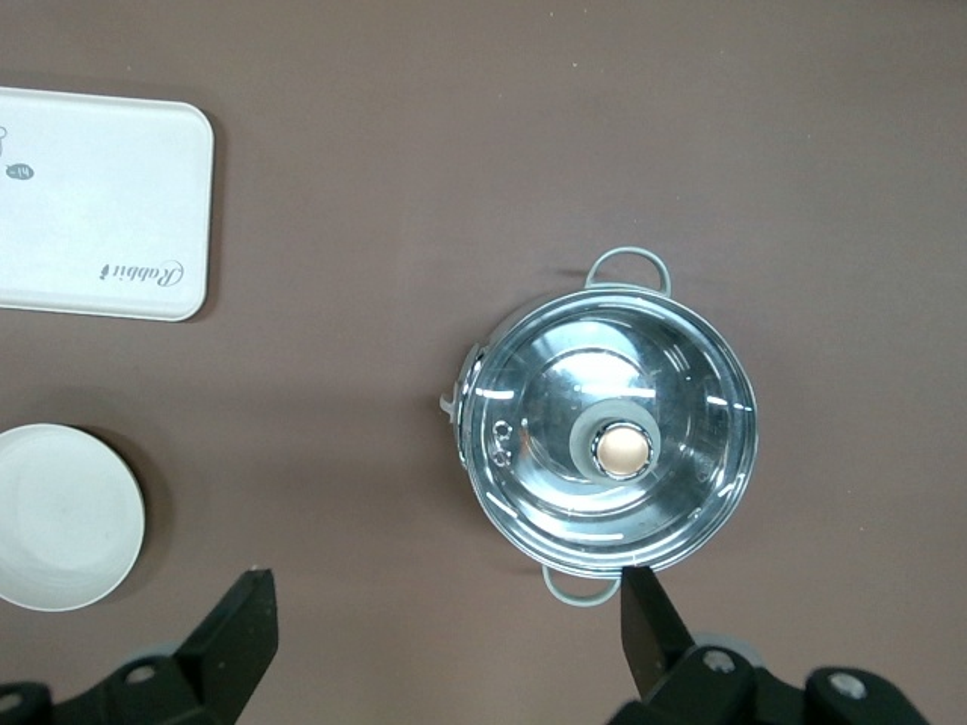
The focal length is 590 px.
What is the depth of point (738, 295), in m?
0.60
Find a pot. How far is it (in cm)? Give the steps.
Location: (602, 411)
Edge pixels: (485, 511), (730, 349)
Span in pixels = √((730 - 485)² + (511 - 349)²) = 294 px
Real span ≈ 24.0 cm
Depth = focal length · real span / span in pixels = 590 · 24.0 / 294 = 48.2 cm
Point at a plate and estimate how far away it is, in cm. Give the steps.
Location: (71, 512)
Edge pixels: (72, 428), (72, 609)
Span in pixels = 609 - 428 = 181 px
Real span ≈ 19.2 cm
Depth = focal length · real span / span in pixels = 590 · 19.2 / 181 = 62.6 cm
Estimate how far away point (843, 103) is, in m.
0.58
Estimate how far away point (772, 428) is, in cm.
61.0
